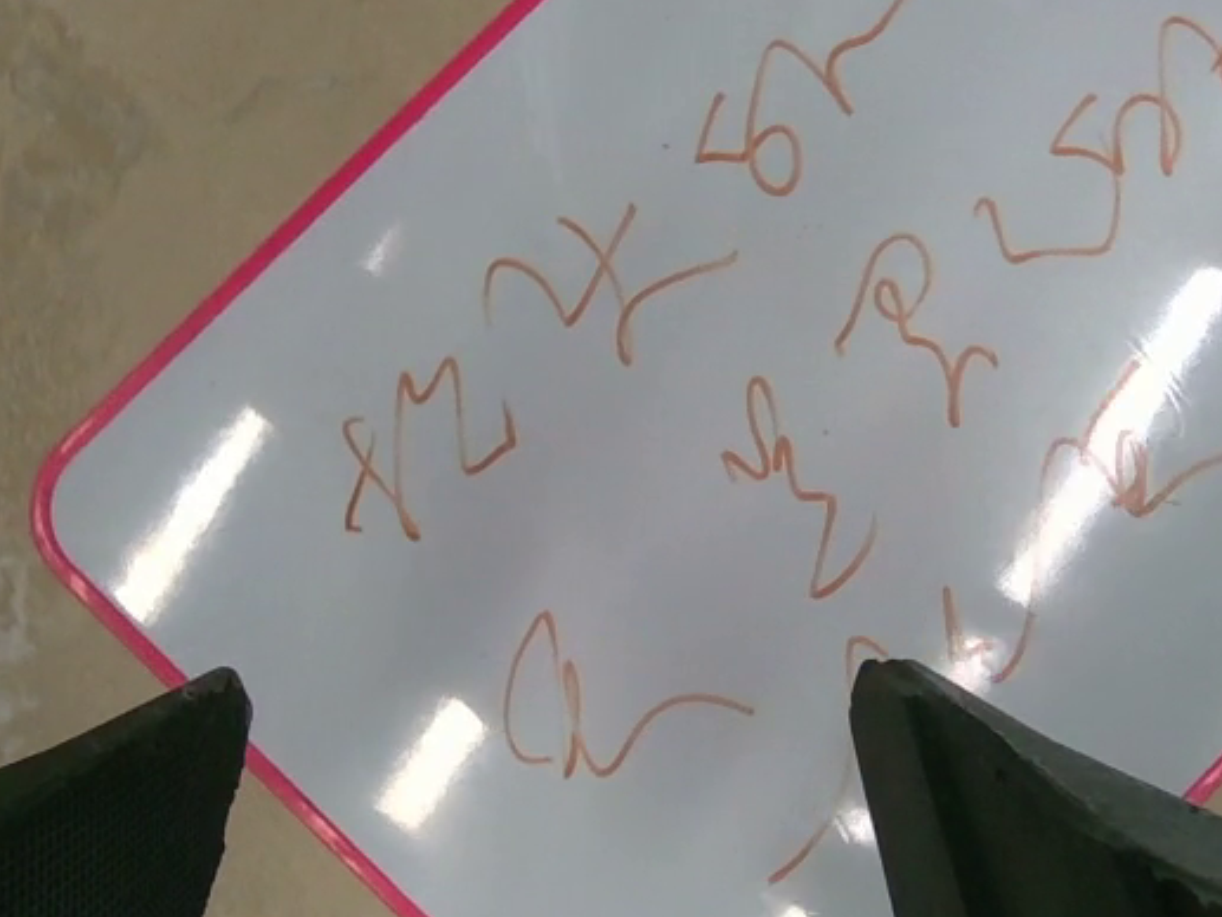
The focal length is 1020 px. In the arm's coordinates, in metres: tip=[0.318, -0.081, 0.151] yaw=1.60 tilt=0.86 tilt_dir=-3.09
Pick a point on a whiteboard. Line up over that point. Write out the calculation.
Whiteboard: at (956, 303)
Where the gripper would land: (595, 609)
Gap right in the image ~ 0.101 m
Gap up in the image ~ 0.087 m
Image right, in the arm's axes = (cos(yaw), sin(yaw)) = (cos(1.60), sin(1.60)) = (-0.029, 1.000)
Image up, in the arm's axes = (-sin(yaw), cos(yaw)) = (-1.000, -0.029)
Move = gap right * image right + gap up * image up = 0.101 * (-0.029, 1.000) + 0.087 * (-1.000, -0.029) = (-0.090, 0.098) m
Goal = tip + move = (0.318, -0.081) + (-0.090, 0.098) = (0.228, 0.017) m
Length of the move = sqrt((-0.090)**2 + 0.098**2) = 0.133 m
Lined up before the move (within 0.02 m)? 0.133 >= 0.02, so no
